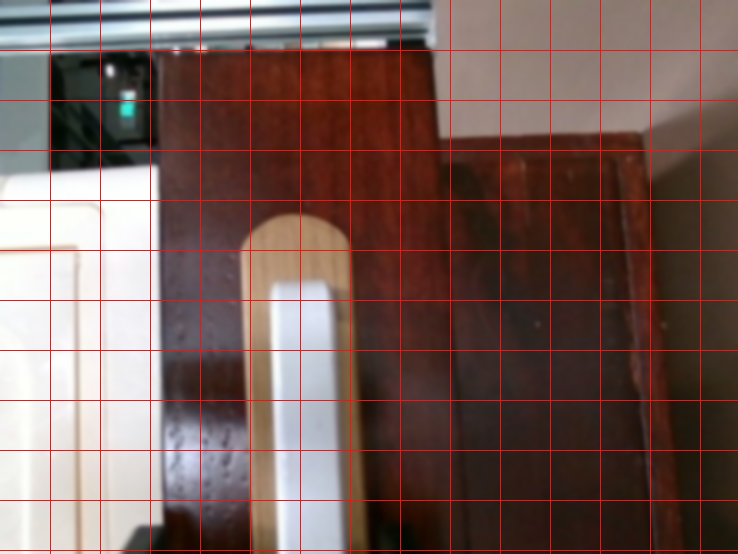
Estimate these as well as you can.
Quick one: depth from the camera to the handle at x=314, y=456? 14.2 cm
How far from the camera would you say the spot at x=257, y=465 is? 16.0 cm
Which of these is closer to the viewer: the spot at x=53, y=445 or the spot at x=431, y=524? The spot at x=431, y=524
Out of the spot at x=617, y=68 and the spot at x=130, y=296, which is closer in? The spot at x=130, y=296
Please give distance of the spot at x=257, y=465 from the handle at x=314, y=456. 2.5 cm
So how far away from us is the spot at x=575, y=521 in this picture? 26.6 cm
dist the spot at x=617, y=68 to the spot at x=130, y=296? 24.2 cm
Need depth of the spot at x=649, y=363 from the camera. 27.6 cm
